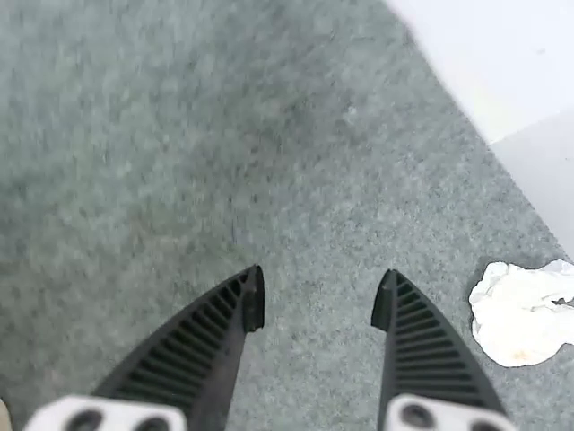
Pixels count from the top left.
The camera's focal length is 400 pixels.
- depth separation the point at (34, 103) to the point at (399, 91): 2 in
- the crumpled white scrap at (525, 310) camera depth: 10 in
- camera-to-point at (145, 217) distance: 9 in
